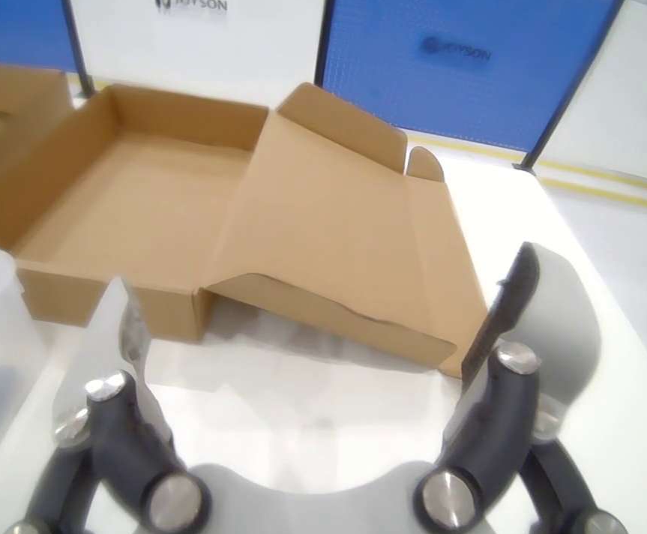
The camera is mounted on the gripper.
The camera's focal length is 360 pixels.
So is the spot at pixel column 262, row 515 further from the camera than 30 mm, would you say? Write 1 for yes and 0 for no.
1
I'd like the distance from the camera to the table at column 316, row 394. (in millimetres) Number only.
282
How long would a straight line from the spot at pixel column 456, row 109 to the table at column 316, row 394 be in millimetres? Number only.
2400
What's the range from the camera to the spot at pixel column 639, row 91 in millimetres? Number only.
2114
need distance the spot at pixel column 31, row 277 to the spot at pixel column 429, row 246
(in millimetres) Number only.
371
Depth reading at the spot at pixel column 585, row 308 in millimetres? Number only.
76
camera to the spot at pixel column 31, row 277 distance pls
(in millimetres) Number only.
247
